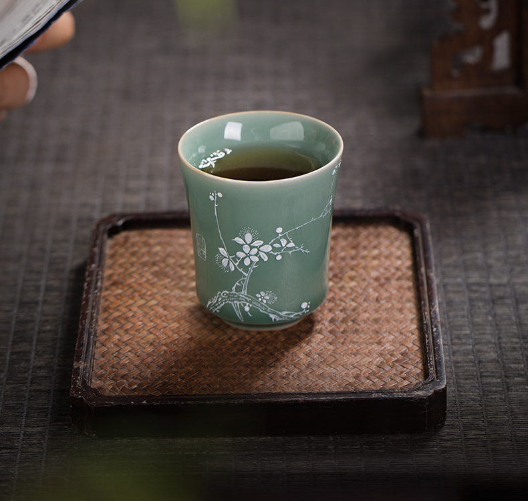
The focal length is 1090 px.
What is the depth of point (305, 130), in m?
0.483
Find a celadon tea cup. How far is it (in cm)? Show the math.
Location: (260, 217)
Edges: (260, 111), (262, 329)
Size in the image = sqrt((262 - 260)^2 + (329 - 111)^2) = 218 px
Physical size: about 9.5 cm
Distance = focal length * physical size / size in the image = 1090 * 9.5 / 218 = 47.5 cm
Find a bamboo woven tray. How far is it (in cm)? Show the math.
Location: (258, 369)
Edges: (79, 343), (440, 335)
Size in the image = sqrt((440 - 79)^2 + (343 - 335)^2) = 361 px
Physical size: about 16.0 cm
Distance = focal length * physical size / size in the image = 1090 * 16.0 / 361 = 48.3 cm
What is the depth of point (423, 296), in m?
0.502
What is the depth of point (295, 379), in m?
0.466
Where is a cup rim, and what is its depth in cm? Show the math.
Location: (267, 182)
Edges: (178, 149), (342, 145)
Size in the image = sqrt((342 - 178)^2 + (149 - 145)^2) = 164 px
Physical size: about 6.9 cm
Distance = focal length * physical size / size in the image = 1090 * 6.9 / 164 = 45.9 cm
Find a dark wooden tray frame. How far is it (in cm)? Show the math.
Location: (260, 405)
Edges: (73, 371), (442, 363)
Size in the image = sqrt((442 - 73)^2 + (371 - 363)^2) = 369 px
Physical size: about 15.6 cm
Distance = focal length * physical size / size in the image = 1090 * 15.6 / 369 = 46.1 cm
